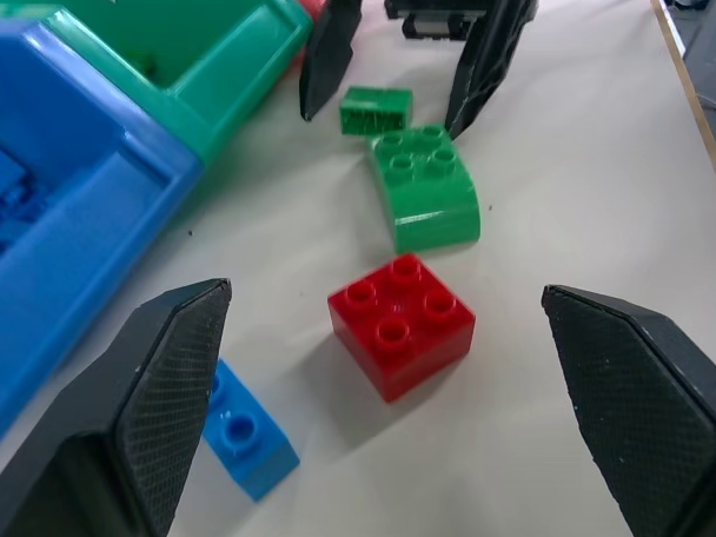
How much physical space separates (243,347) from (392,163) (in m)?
0.09

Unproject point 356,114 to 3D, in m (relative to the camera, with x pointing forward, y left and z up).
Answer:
(0.221, 0.001, 0.073)

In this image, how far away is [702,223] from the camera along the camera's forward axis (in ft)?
0.53

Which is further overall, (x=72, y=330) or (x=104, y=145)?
(x=104, y=145)

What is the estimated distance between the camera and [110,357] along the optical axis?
0.07m

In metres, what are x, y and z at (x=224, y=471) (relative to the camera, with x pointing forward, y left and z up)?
(0.126, 0.037, -0.056)

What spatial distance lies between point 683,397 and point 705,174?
154 millimetres

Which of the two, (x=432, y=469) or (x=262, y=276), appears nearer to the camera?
(x=432, y=469)

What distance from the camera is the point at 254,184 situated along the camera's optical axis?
0.21 metres

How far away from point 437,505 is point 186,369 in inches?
2.86

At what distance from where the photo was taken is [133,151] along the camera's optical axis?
0.16 m

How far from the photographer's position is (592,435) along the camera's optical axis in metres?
0.08

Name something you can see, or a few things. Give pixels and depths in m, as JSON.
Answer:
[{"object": "red block", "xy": [402, 324], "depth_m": 0.126}]

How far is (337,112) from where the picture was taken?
0.24 metres

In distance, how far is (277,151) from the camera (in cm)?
22.2

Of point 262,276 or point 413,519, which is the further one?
point 262,276

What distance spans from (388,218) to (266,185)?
0.203 feet

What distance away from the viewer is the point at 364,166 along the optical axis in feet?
0.68
